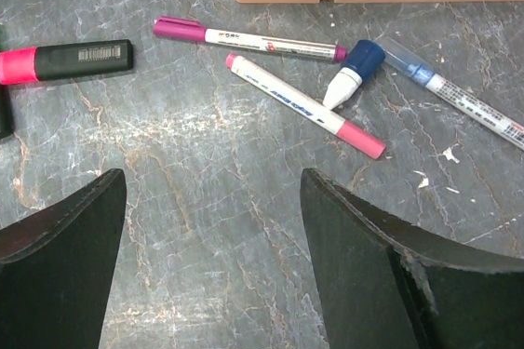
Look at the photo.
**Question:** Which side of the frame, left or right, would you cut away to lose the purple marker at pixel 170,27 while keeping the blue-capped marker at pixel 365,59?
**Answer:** left

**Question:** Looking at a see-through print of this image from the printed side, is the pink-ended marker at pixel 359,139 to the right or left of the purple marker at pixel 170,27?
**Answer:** right

